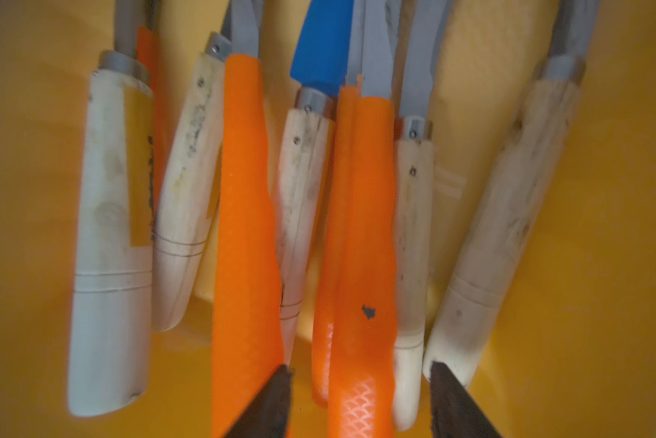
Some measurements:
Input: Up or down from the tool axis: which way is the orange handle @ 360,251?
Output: Up.
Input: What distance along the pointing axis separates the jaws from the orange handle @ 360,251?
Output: 0.8 inches.
